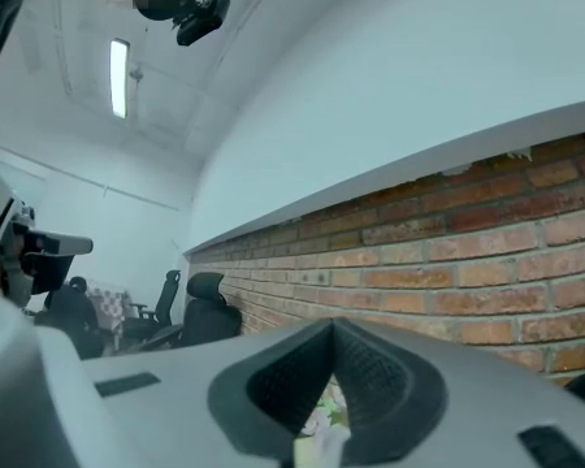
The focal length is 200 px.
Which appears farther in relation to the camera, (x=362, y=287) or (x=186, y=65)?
(x=186, y=65)

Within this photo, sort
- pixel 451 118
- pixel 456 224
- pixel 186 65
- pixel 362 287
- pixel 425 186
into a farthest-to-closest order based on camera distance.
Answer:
pixel 186 65, pixel 362 287, pixel 425 186, pixel 456 224, pixel 451 118

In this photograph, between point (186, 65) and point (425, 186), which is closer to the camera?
point (425, 186)

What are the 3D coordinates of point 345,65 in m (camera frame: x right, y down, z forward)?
(0.178, -0.651, 0.581)

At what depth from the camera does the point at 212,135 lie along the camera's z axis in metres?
2.843

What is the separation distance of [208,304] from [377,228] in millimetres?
1187

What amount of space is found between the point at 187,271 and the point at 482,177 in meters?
3.655

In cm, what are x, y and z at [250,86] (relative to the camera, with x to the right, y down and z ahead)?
(-55.3, -168.8, 193.7)

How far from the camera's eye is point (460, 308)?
29.4 cm

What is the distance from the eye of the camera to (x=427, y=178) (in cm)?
40.3

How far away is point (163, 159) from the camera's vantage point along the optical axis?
10.446 ft

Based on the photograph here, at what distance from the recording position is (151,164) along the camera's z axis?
10.064 feet

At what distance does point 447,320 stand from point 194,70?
2922 millimetres

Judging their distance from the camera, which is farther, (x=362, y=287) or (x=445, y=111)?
(x=362, y=287)

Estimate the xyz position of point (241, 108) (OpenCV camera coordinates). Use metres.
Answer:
(-0.679, -1.514, 2.141)

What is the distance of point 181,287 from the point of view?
119.72 inches

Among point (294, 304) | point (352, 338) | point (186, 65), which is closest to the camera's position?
point (352, 338)

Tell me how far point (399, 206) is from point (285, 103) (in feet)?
2.886

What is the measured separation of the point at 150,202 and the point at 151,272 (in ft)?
3.721

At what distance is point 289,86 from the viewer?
39.31 inches

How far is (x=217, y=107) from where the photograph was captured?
2280 millimetres

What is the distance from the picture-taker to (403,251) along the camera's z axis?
1.408 ft

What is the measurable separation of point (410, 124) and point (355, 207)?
0.997ft
